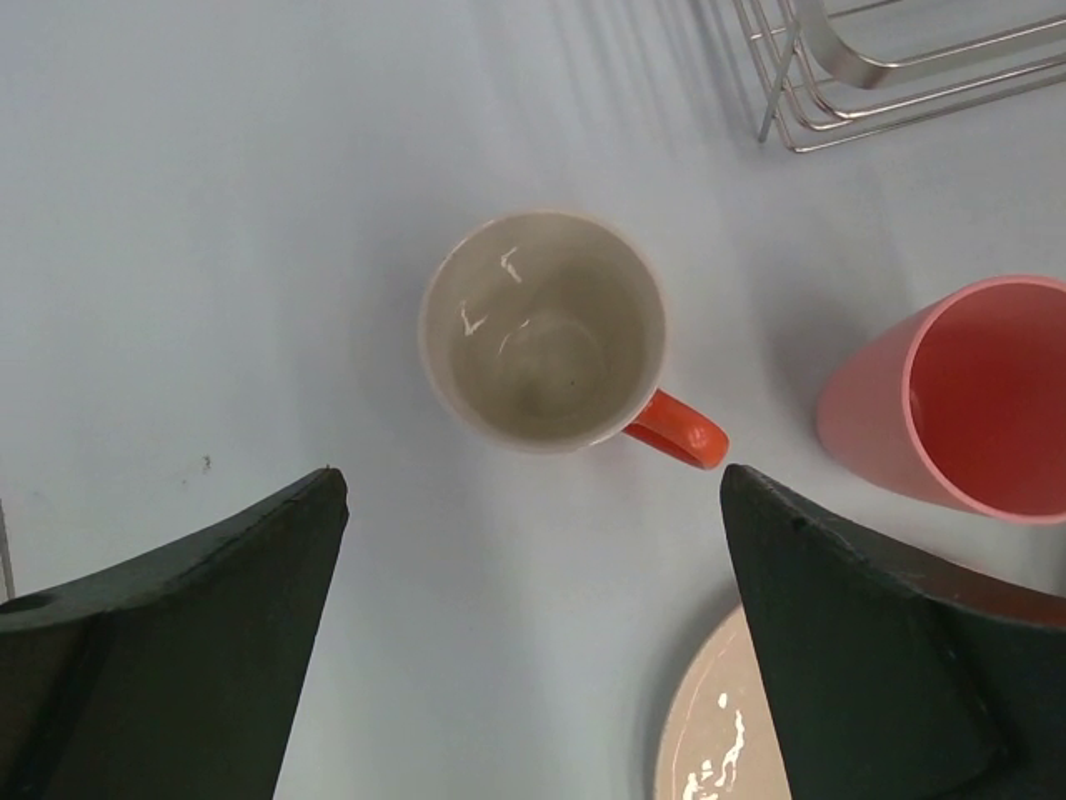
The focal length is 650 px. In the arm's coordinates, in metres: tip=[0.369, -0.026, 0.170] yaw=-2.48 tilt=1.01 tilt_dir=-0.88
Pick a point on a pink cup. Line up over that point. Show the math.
Pink cup: pixel (945, 412)
Where the gripper would land: (551, 486)
Error right in the picture ≈ 0.175 m
Error up in the picture ≈ 0.031 m
Picture right, in the arm's axes = (cos(yaw), sin(yaw)) = (cos(-2.48), sin(-2.48)) = (-0.789, -0.614)
Picture up, in the arm's axes = (-sin(yaw), cos(yaw)) = (0.614, -0.789)
Move = error right * picture right + error up * picture up = 0.175 * (-0.789, -0.614) + 0.031 * (0.614, -0.789) = (-0.119, -0.132) m
New position = tip + move = (0.369, -0.026) + (-0.119, -0.132) = (0.250, -0.158) m
Length of the move = sqrt((-0.119)^2 + (-0.132)^2) = 0.178 m
Lined up before the move (within 0.02 m)? 0.178 >= 0.02, so no
